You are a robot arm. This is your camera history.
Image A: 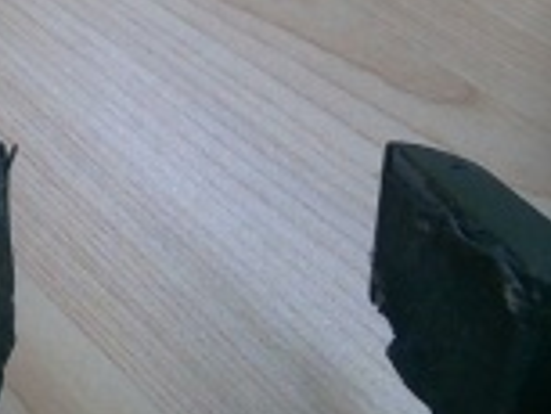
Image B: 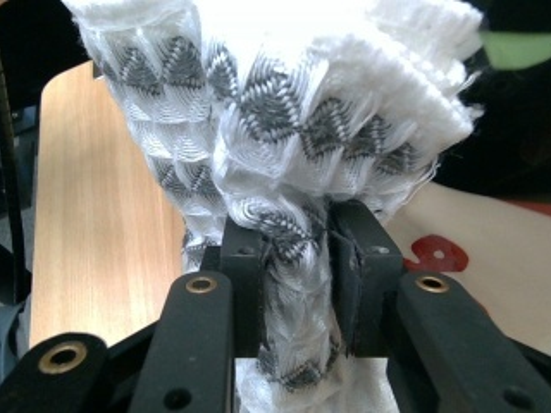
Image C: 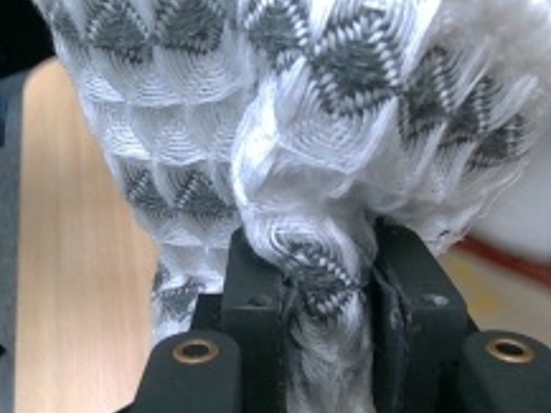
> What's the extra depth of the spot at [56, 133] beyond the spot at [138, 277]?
8.3 cm.
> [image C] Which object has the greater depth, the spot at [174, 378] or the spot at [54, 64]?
The spot at [54, 64].
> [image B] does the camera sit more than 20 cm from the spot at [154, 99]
No.
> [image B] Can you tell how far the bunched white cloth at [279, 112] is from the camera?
6.9 cm.
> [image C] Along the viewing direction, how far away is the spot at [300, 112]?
7.4 cm.
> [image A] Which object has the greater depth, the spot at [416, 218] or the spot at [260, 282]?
The spot at [260, 282].
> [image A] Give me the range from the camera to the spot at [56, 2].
19.0 cm.
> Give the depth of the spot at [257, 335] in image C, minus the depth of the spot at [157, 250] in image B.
-19.5 cm.
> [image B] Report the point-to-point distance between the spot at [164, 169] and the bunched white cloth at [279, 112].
3.5 cm.
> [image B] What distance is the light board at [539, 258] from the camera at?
21.2 cm.
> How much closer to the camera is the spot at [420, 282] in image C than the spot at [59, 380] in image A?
7.7 cm.
